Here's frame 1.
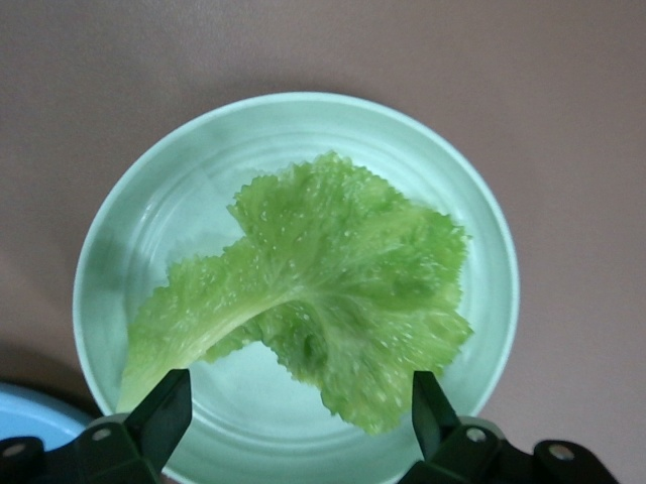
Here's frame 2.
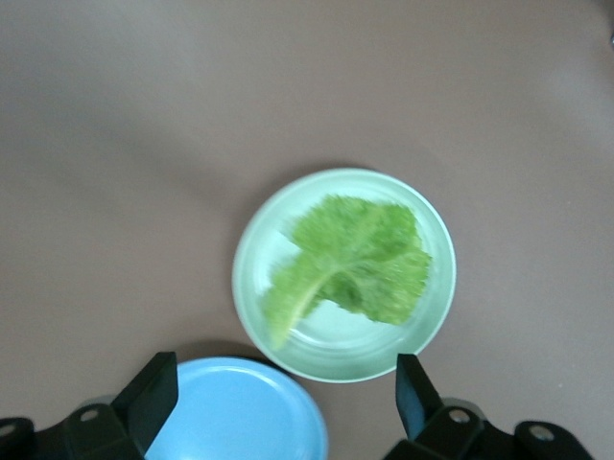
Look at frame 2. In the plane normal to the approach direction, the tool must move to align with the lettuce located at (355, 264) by 2.0 inches right and 0.8 inches up.
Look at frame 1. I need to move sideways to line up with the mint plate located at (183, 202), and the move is 2.1 inches left.
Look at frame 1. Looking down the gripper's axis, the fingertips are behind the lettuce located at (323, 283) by 0.6 inches.
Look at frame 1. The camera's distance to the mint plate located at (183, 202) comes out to 6.7 inches.
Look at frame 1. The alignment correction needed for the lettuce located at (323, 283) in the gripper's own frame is 0.4 inches right and 1.7 inches up.
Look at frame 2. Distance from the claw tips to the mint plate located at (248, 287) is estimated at 7.0 inches.
